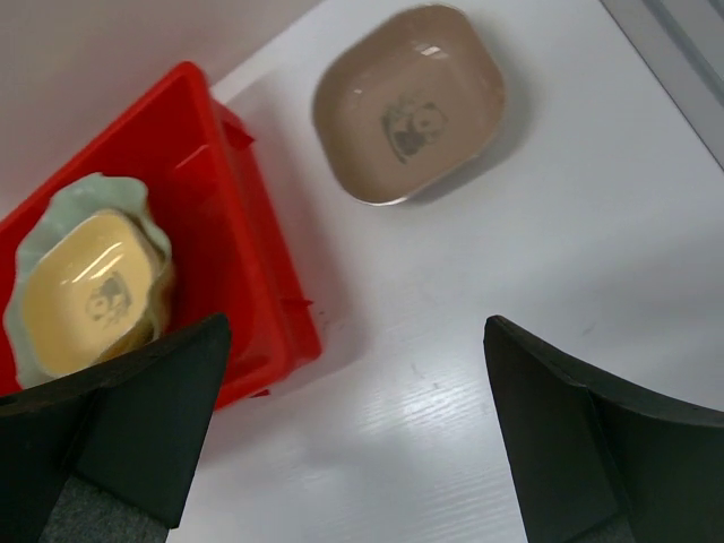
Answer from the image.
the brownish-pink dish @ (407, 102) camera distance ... 36.8 centimetres
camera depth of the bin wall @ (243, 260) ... 31.8 centimetres
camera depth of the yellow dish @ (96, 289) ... 45.3 centimetres
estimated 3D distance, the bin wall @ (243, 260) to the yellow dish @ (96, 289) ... 23.5 centimetres
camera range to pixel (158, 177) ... 47.7 centimetres
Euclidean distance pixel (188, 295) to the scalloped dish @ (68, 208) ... 15.2 centimetres
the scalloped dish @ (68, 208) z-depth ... 44.2 centimetres
